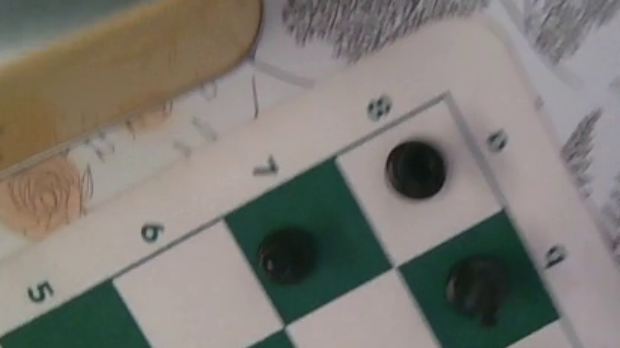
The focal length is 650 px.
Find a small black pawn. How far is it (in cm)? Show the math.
Position in the image: (416, 160)
Edge pixels: (385, 170), (446, 170)
Size in pixels = 446 − 385 = 61 px
Actual size ≈ 1.7 cm
Distance from the camera = focal length × actual size ÷ size in pixels = 650 × 1.7 ÷ 61 = 18.1 cm
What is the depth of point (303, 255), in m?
0.186
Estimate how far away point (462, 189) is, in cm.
18.9
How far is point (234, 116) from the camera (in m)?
0.186
